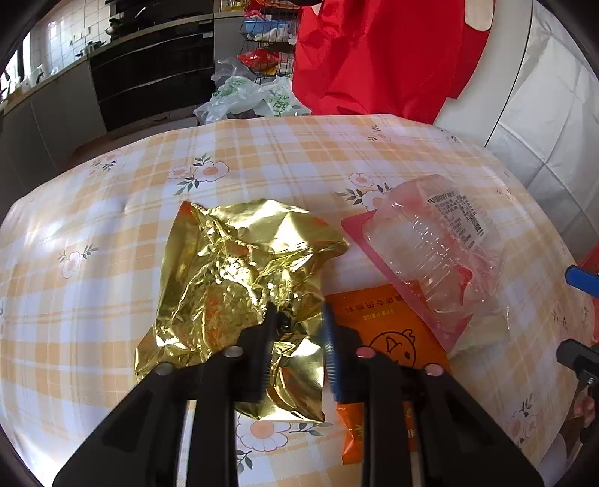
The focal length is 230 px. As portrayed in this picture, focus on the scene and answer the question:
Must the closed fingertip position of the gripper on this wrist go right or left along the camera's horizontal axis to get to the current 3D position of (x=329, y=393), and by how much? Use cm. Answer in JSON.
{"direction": "right", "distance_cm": 1.8}

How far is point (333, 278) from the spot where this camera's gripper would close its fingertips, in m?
0.041

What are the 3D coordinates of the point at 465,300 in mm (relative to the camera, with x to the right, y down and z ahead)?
(101, 31, 110)

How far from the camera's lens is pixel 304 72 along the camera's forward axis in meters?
0.462

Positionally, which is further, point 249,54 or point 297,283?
point 249,54

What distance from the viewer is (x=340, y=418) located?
0.345 ft

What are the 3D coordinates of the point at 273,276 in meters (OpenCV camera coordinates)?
(-0.013, 0.015, 0.125)

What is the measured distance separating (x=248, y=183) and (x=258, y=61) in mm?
1036

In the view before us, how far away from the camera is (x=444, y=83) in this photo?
0.891ft

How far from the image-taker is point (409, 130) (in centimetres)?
33.6

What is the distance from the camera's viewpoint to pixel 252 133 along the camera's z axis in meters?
0.272

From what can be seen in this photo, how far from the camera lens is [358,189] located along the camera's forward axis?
221 millimetres

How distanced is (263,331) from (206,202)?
142 mm

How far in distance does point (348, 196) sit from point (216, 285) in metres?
0.146

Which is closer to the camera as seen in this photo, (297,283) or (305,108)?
(297,283)

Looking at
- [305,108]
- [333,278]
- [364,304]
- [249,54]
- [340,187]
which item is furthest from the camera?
[249,54]

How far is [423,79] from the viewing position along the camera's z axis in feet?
0.902

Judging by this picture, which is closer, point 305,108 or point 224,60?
point 305,108

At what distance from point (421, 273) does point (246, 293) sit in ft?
0.345

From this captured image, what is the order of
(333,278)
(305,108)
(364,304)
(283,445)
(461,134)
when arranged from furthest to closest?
(305,108)
(461,134)
(333,278)
(364,304)
(283,445)

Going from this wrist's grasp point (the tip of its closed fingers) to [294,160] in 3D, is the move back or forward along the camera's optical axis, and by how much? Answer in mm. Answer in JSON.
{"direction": "forward", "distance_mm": 109}

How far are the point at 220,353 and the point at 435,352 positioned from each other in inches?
4.81

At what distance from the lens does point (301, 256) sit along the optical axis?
0.124 m

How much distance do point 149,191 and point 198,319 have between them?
0.158 meters

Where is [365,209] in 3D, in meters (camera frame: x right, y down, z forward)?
(0.063, -0.037, 0.205)

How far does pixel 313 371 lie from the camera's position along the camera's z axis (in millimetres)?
105

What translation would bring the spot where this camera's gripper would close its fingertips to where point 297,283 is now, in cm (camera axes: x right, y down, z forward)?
(0.0, -1.6, -0.8)
